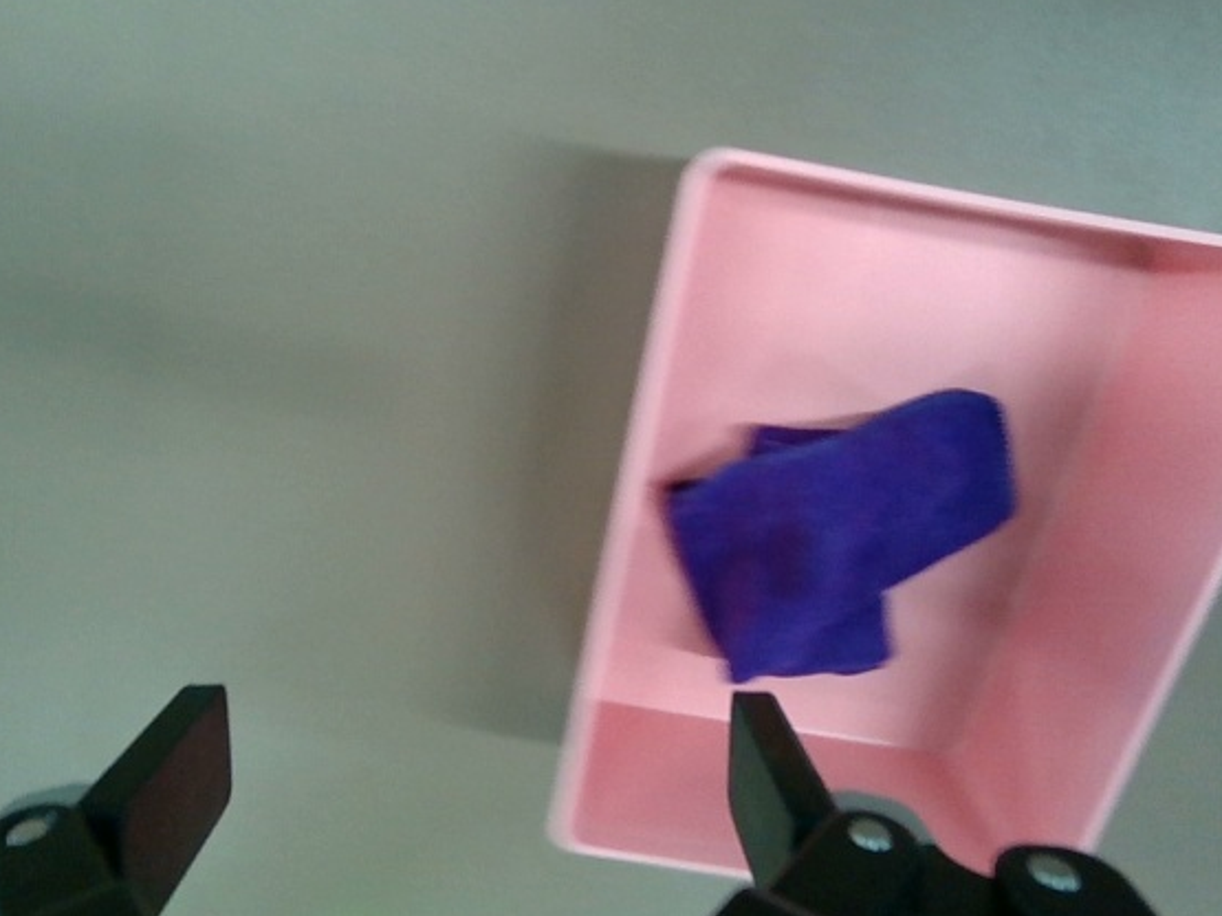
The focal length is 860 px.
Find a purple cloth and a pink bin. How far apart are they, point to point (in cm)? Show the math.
Purple cloth: pixel (795, 538), depth ≈ 41.7 cm
Pink bin: pixel (826, 296), depth ≈ 41.0 cm
Offset in the image plane ≈ 11.9 cm
Depth offset = 41.7 − 41.0 = 0.7 cm
Total distance = √(offset in the image plane² + depth offset²) = √(11.9² + 0.7²) = 11.9 cm
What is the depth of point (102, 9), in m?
0.38
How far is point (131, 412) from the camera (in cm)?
44.5
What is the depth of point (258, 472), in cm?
45.4
